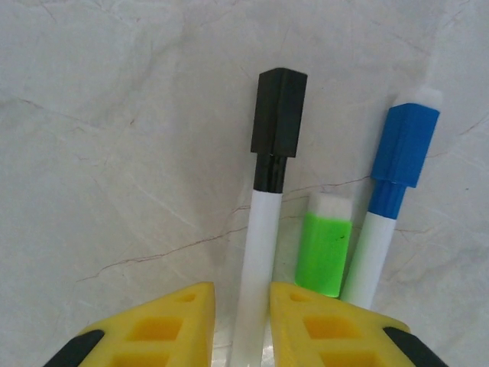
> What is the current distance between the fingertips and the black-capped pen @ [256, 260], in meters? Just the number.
0.014
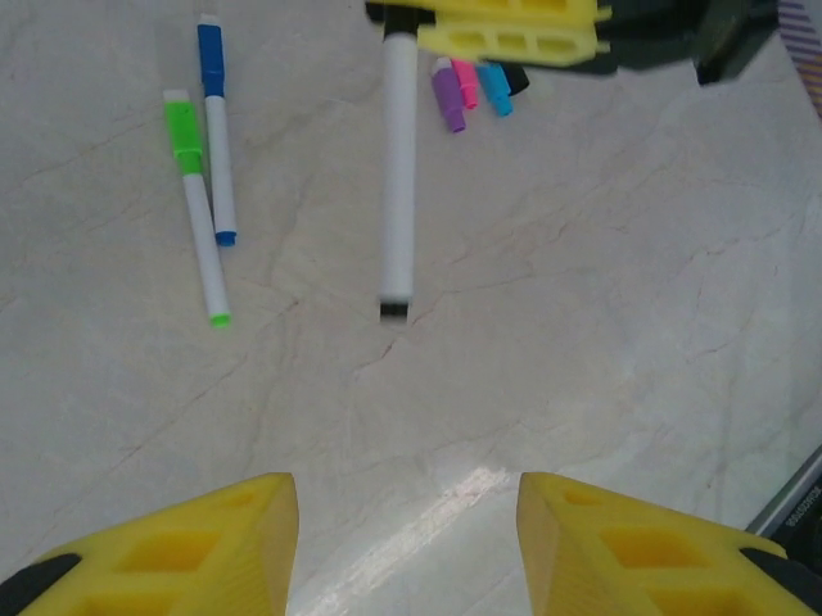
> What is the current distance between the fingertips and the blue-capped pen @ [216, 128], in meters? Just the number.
0.212
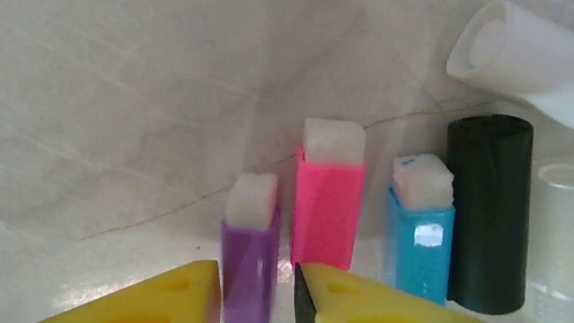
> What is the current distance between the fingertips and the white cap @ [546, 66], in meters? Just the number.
0.067
